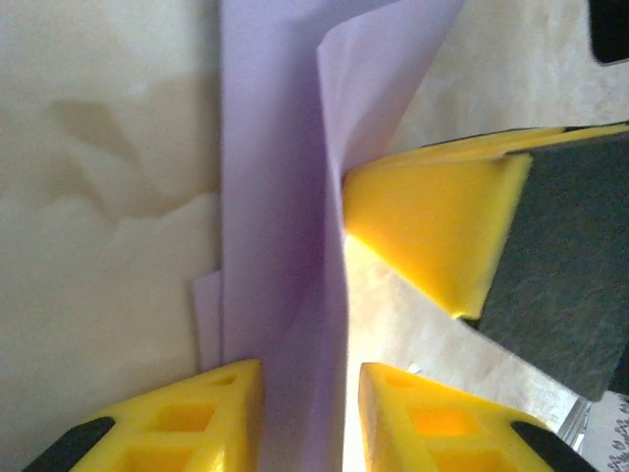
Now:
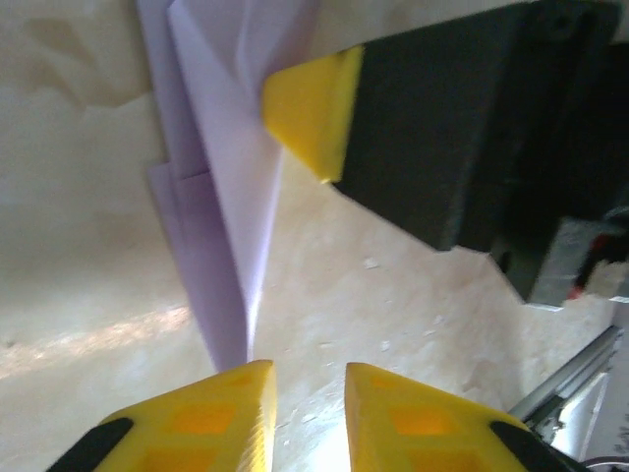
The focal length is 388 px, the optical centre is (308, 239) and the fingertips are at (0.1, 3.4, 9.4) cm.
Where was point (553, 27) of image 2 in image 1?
out of view
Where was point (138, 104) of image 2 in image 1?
[192, 208]
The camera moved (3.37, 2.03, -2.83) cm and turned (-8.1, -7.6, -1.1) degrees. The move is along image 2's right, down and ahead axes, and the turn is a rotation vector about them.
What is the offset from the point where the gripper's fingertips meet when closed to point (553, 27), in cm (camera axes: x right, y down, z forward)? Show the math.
Same point in image 1: out of view, so can't triangulate
Depth ≈ 8.6 cm
Right of the camera = (x - centre x) · depth / focal length = (553 - 308) · 8.6 / 388 = 5.4 cm
Down from the camera = (y - centre y) · depth / focal length = (27 - 239) · 8.6 / 388 = -4.7 cm
From the fingertips = (right, down, depth) - fingertips = (5.4, -4.7, 8.6) - (0.1, 3.4, 9.4) = (5.3, -8.1, -0.8) cm
Between the fingers? no
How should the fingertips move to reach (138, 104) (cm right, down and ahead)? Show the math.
Same point in image 1: (192, 208)
Lens distortion: small
With the camera's turn undone = (192, 208) rotated by (8.1, 7.6, 1.1) degrees = (246, 152)
Disparity in x = 246 - 138 = 108 px
Pixels from centre = 246 - 308 = -62 px
Depth = (focal length · move right - pixels from centre · move ahead) / disparity = (388 · 3.37 - (-62) · (-2.83)) / 108 = (1307.56 - 175.46) / 108 = 1132.1 / 108 = 10.5 cm
Right of the camera = (x - centre x) · depth / focal length = (138 - 308) · 10.5 / 388 = -4.6 cm
Down from the camera = (y - centre y) · depth / focal length = (104 - 239) · 10.5 / 388 = -3.7 cm
From the fingertips = (right, down, depth) - fingertips = (-4.6, -3.7, 10.5) - (0.1, 3.4, 9.4) = (-4.7, -7.1, 1.1) cm
Between the fingers? no
